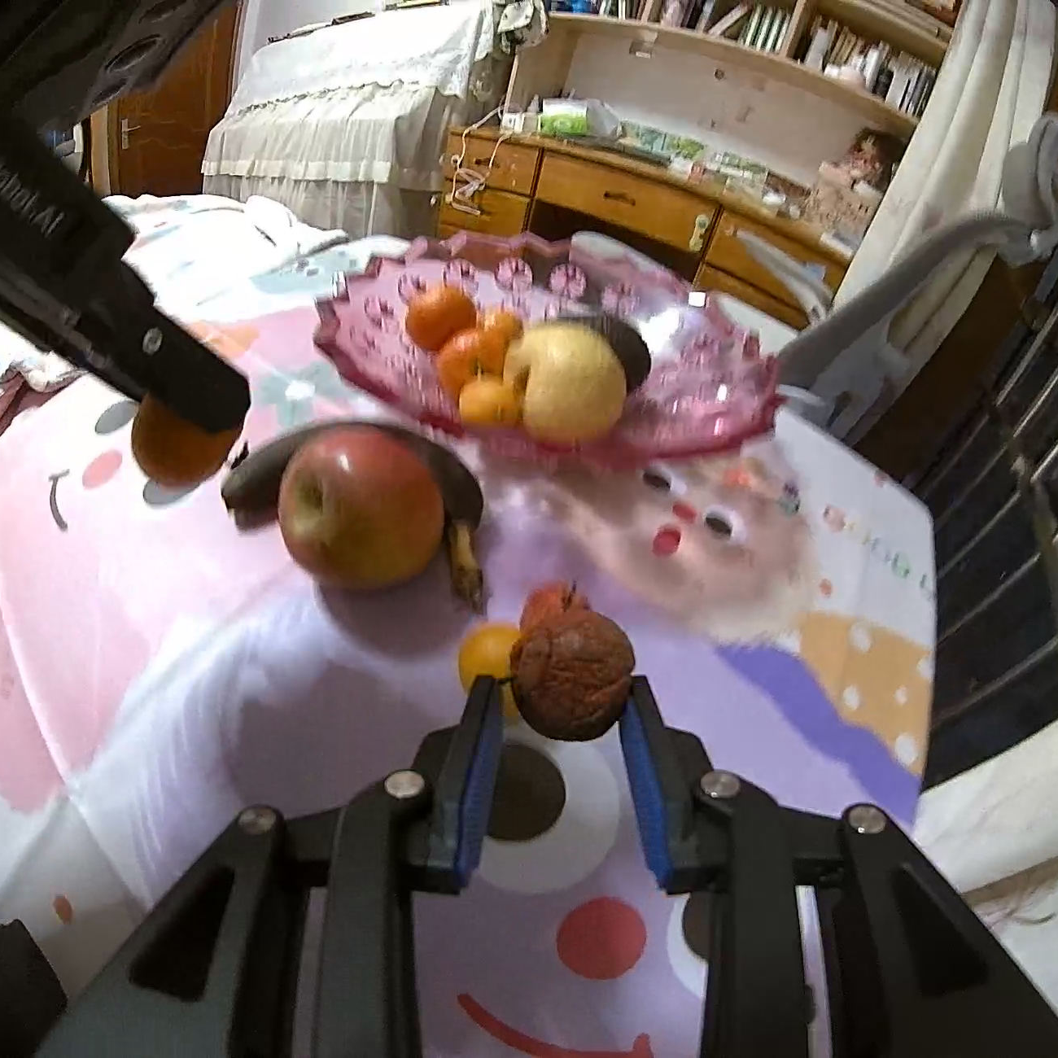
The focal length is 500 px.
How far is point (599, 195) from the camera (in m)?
1.00
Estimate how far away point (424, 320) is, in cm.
26.5
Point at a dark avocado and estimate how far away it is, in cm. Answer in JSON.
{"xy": [631, 347], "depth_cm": 28.5}
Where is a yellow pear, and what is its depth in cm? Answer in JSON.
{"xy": [574, 387], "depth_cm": 23.0}
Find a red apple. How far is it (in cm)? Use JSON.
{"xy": [360, 509], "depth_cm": 16.9}
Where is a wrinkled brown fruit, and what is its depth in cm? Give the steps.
Pixel: (572, 676)
Opposite edges: (569, 610), (578, 741)
Size in pixels = √((578 − 569)² + (741 − 610)²) = 131 px
Real size ≈ 3.0 cm
Depth = focal length × real size ÷ size in pixels = 500 × 3.0 ÷ 131 = 11.5 cm
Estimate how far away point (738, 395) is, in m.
0.28
